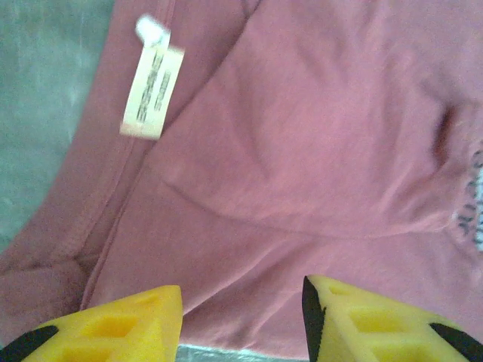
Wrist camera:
sideways move to the white care label:
39 millimeters to the left.
sideways move to the maroon cloth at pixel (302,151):
32 millimeters to the right.
depth at the maroon cloth:
160 millimeters.
hand-cam up/down offset from the gripper axis to the white care label:
53 millimeters up.
